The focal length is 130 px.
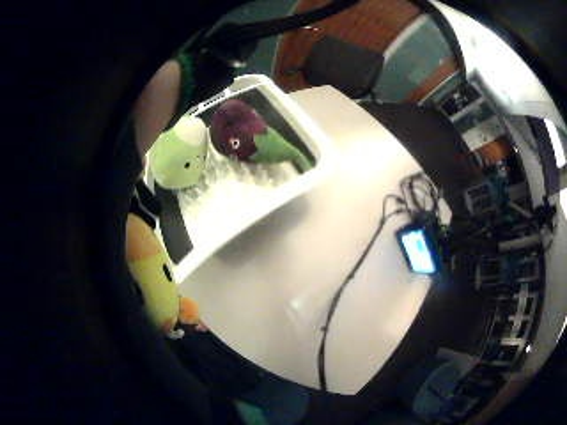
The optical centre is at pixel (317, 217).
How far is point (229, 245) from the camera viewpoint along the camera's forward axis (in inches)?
8.37

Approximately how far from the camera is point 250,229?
22.9 cm
